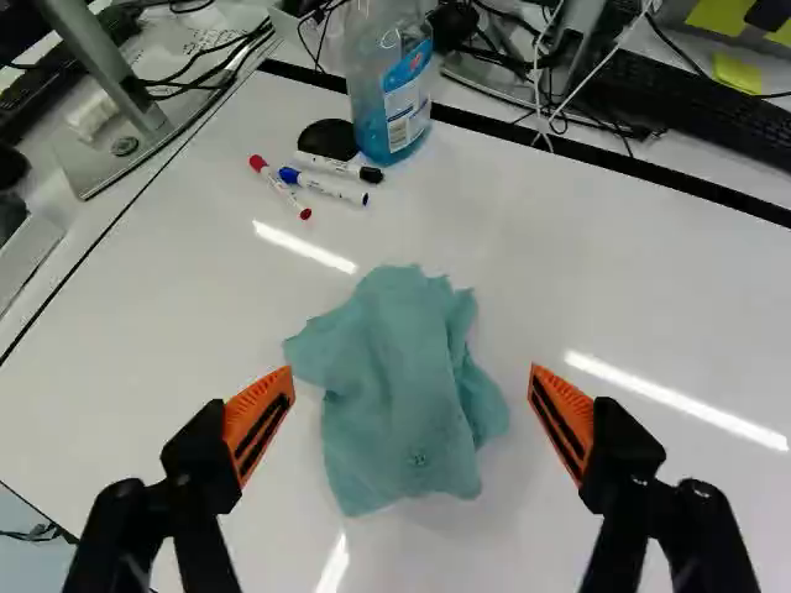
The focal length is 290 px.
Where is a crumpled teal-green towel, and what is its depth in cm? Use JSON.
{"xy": [403, 389], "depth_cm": 22.8}
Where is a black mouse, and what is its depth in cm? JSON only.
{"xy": [328, 138], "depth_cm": 39.6}
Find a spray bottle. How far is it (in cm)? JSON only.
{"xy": [389, 87], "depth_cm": 29.8}
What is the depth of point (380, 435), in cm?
23.0
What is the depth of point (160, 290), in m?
0.31
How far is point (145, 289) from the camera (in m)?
0.31
